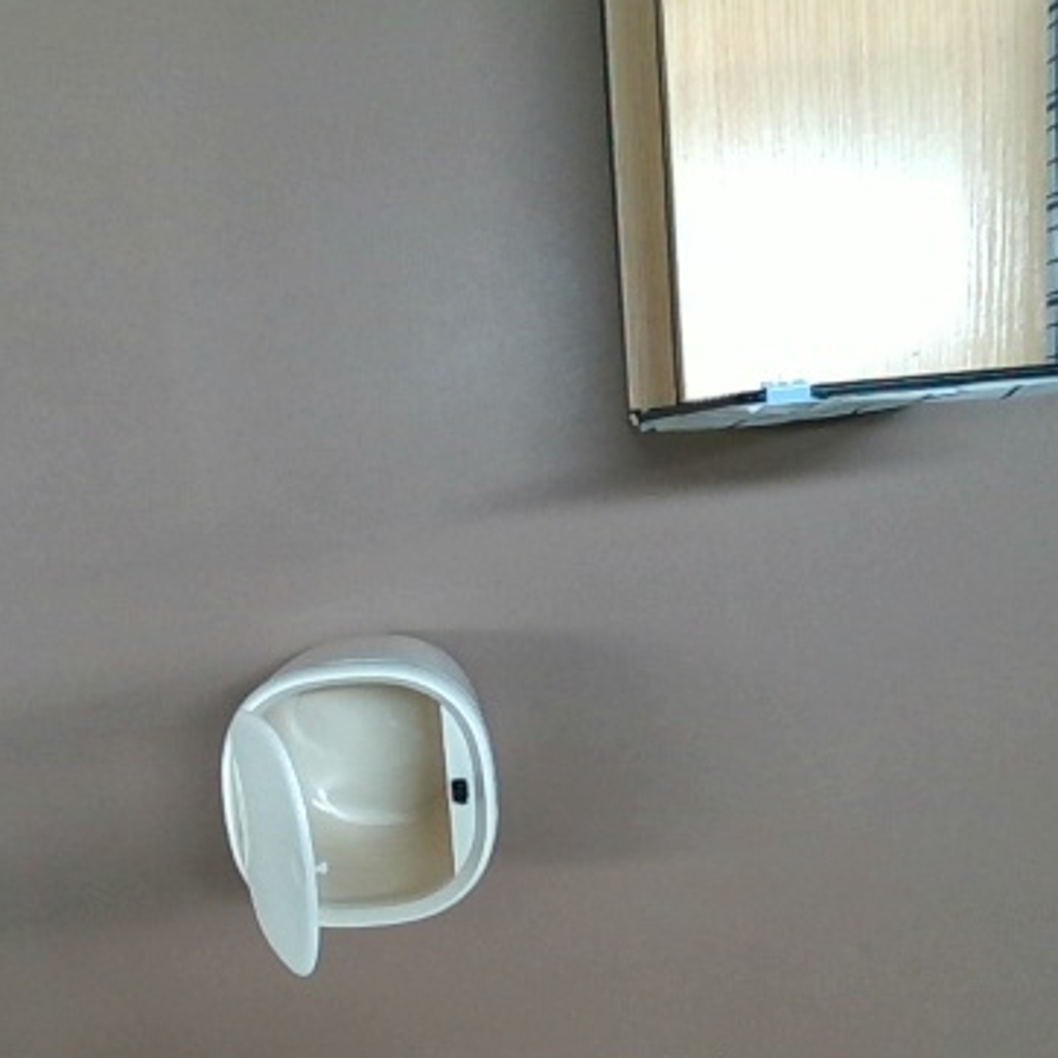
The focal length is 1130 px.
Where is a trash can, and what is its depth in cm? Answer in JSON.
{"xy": [359, 788], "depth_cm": 65.1}
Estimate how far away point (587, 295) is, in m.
0.633
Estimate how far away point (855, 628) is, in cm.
66.3
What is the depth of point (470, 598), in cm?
66.7
